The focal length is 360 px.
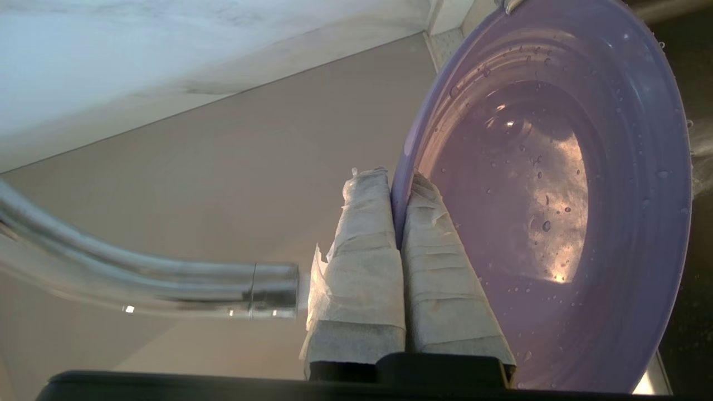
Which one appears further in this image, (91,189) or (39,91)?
(91,189)

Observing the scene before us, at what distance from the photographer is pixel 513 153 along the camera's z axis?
180mm

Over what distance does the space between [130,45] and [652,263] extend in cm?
41.3

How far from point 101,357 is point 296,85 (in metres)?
0.465

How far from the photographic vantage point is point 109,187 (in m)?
0.484

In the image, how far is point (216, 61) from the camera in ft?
1.253

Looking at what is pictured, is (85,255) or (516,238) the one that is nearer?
(85,255)

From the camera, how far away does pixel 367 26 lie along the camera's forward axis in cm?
41.2

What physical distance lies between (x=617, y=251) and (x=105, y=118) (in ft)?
1.714

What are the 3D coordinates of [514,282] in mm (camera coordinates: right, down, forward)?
(84, 44, 191)

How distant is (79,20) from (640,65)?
359 millimetres

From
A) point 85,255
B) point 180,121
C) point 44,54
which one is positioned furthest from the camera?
point 180,121

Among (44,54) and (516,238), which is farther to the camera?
(44,54)

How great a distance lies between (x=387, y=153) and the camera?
1.567 feet

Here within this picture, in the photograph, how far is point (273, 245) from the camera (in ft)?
1.583

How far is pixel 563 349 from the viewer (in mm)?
196

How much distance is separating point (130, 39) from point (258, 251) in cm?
28.0

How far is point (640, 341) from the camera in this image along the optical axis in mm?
188

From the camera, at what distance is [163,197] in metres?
0.482

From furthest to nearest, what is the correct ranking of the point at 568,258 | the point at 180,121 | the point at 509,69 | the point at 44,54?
the point at 180,121, the point at 44,54, the point at 568,258, the point at 509,69

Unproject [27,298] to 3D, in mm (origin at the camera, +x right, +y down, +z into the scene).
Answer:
(-464, 138, 497)

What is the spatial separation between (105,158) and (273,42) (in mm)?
297

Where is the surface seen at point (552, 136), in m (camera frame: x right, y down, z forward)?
(0.101, -0.033, 0.186)
